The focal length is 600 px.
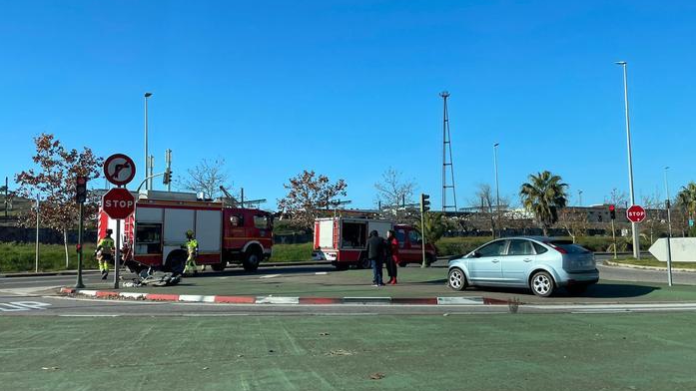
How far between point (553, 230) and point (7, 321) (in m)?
63.2

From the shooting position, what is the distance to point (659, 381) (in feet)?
19.0

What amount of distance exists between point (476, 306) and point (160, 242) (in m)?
14.9

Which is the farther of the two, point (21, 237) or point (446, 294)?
point (21, 237)

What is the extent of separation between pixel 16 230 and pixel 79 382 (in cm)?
4463

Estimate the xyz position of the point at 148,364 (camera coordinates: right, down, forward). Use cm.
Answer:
(-220, 187, 673)

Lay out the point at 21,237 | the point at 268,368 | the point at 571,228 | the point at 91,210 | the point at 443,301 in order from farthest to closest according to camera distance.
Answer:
the point at 571,228, the point at 21,237, the point at 91,210, the point at 443,301, the point at 268,368

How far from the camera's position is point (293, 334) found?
8586 millimetres

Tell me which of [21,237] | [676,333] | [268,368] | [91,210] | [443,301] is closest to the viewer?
[268,368]

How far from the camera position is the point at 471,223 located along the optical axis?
62824mm

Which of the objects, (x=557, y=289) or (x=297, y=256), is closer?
(x=557, y=289)

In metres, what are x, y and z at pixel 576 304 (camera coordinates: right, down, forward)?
(5.11, 2.44, 13.23)

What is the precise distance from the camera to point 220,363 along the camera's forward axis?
263 inches

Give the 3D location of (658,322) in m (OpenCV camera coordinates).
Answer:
(5.07, 2.08, 9.64)

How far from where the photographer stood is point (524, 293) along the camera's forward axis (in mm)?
15403

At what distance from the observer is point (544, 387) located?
219 inches

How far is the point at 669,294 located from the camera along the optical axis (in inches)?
579

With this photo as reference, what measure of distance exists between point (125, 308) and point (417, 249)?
701 inches

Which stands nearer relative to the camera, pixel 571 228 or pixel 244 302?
pixel 244 302

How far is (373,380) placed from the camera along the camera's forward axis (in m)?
5.85

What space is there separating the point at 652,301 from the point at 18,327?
1314 cm

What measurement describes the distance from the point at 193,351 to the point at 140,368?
93 centimetres

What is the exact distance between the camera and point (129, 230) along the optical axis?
23384 millimetres
